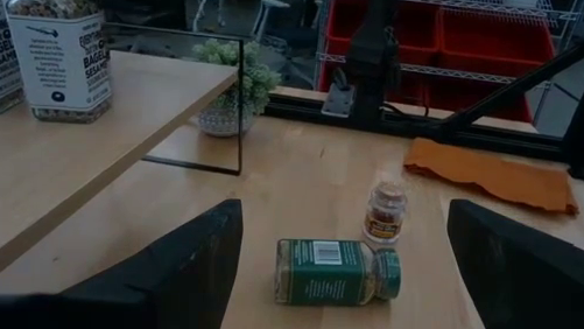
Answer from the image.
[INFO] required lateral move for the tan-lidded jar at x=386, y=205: right
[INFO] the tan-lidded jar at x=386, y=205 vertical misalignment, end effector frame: 13.4 centimetres down
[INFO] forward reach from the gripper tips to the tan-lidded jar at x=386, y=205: 25.8 centimetres
